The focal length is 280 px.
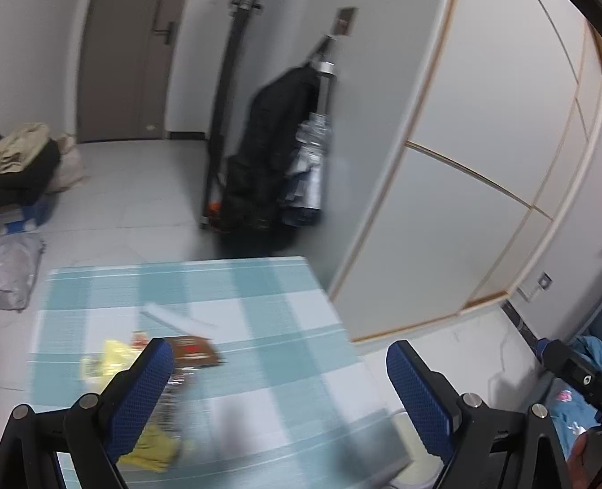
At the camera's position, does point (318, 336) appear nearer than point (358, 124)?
Yes

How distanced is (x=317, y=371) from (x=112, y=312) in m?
0.278

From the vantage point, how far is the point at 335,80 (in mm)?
488

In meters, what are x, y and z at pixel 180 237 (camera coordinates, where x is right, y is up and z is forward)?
(-0.513, 0.034, 1.105)

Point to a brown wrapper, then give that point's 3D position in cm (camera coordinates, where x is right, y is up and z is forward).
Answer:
(194, 351), at (-11.7, -11.6, 27.1)

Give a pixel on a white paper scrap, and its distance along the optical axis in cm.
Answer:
(175, 316), 31.9 cm

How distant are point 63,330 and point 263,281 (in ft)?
0.998

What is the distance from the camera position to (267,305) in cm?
38.5

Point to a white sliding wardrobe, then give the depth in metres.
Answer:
(481, 187), 0.533 metres

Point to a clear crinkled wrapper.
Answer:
(168,399)

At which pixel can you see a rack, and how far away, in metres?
(225,90), 0.839 metres

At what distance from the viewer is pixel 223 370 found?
286 mm

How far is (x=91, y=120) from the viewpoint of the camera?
1.689m

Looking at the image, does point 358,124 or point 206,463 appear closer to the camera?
point 206,463

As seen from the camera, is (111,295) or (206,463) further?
(111,295)

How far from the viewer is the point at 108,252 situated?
903 millimetres

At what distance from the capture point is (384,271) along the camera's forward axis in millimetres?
581

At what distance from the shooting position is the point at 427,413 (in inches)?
2.67

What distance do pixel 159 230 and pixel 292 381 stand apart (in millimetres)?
1042

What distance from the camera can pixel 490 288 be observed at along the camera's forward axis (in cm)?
110.3

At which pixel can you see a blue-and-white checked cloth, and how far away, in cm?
[279, 344], 33.7 cm

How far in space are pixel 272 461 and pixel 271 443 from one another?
0.068 feet

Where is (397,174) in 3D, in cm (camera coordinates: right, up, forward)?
(15.5, 11.4, 41.6)
